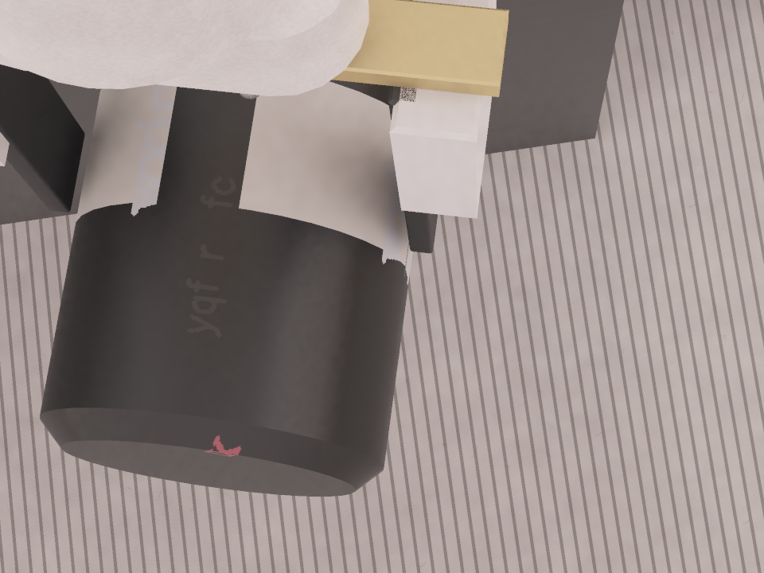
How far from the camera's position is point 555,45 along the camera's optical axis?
1079mm

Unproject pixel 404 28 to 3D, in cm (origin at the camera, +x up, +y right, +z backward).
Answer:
(4.5, 0.4, -28.8)

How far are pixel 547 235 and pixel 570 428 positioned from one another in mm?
156

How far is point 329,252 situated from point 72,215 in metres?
1.014

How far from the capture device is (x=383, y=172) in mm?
377

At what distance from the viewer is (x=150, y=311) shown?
355 millimetres

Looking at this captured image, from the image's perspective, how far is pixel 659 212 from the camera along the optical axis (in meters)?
1.312

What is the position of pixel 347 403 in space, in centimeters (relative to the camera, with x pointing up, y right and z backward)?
(-2.6, -0.8, -36.3)

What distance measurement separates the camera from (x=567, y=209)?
51.87 inches

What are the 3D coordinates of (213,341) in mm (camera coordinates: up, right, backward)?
(-12, -36, -351)

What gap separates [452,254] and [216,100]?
37.71 inches

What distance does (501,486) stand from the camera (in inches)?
50.50

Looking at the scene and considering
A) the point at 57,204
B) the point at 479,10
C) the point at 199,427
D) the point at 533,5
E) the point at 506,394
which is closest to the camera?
the point at 479,10

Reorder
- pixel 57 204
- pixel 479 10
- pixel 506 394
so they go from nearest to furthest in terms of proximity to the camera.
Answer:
pixel 479 10 → pixel 57 204 → pixel 506 394

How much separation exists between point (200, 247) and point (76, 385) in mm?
41

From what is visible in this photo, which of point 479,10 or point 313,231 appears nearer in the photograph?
point 479,10

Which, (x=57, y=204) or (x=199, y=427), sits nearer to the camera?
(x=199, y=427)

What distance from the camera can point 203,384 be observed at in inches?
13.73

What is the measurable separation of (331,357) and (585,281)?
962mm

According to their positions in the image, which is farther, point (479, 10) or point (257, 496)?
point (257, 496)

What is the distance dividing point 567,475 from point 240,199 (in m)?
0.953

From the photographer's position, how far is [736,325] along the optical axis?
1.291m

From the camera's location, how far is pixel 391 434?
129.6cm
